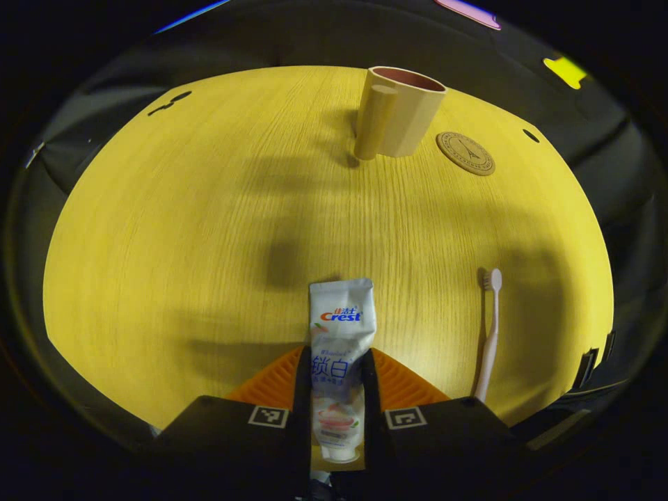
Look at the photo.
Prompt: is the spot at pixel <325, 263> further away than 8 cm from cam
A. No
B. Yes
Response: B. Yes

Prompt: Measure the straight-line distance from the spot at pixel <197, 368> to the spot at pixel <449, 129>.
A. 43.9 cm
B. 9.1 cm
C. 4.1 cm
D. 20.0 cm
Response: A. 43.9 cm

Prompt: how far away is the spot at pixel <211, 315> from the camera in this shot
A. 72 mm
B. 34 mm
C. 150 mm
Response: C. 150 mm

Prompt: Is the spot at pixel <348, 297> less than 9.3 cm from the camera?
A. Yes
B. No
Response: B. No

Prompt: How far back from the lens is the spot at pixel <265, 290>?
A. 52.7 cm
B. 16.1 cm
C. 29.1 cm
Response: B. 16.1 cm

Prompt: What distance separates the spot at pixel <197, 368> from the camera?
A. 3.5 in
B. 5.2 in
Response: B. 5.2 in

